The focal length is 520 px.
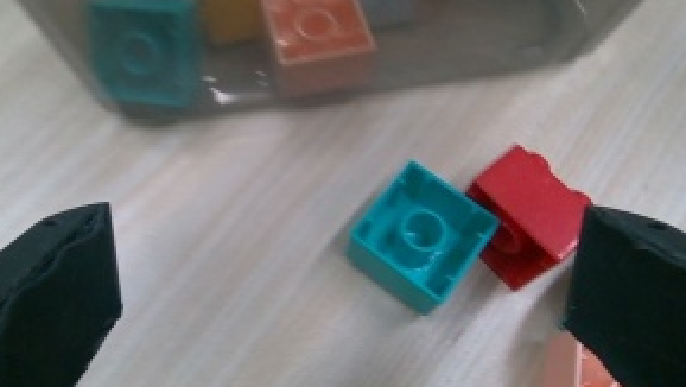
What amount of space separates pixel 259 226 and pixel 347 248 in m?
0.033

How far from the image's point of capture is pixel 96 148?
0.178m

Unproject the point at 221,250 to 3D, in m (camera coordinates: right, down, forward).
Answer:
(-0.040, 0.019, 0.166)

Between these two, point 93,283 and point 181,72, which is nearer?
point 93,283

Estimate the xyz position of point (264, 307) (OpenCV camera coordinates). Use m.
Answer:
(-0.025, 0.036, 0.160)

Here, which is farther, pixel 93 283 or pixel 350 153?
pixel 350 153

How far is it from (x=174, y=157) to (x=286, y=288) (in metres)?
0.062

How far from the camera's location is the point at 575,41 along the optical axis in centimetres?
18.7

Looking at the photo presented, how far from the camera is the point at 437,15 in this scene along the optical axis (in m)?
0.174

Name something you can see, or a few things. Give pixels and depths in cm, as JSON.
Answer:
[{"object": "red brick", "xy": [528, 212], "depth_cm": 14.7}, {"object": "small teal plastic brick", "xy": [418, 236], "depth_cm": 15.8}]

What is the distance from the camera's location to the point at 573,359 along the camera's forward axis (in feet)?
0.457

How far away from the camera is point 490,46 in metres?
0.188

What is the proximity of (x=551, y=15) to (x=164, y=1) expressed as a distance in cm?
12.0

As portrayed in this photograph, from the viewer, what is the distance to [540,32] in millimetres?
181

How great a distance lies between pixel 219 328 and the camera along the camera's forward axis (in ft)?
0.511

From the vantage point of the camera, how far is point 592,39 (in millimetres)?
187

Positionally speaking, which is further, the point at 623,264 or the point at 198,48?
the point at 198,48

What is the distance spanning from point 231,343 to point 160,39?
0.303 ft
